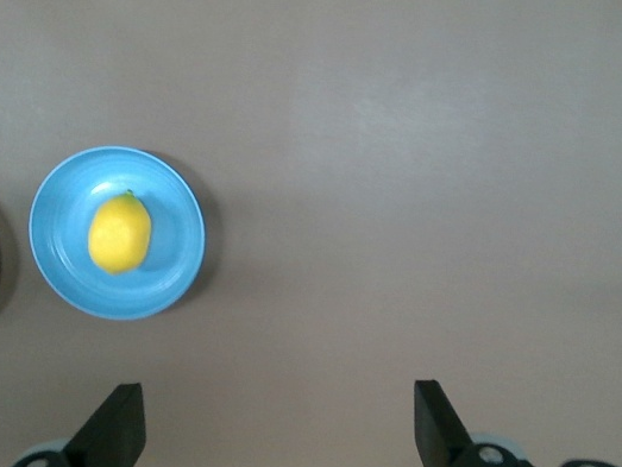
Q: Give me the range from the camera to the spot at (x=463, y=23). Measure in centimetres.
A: 50.8
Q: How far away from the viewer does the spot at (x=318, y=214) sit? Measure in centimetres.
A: 54.5
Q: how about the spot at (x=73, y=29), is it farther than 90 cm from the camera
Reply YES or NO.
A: NO
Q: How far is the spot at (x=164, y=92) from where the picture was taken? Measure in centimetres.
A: 52.3
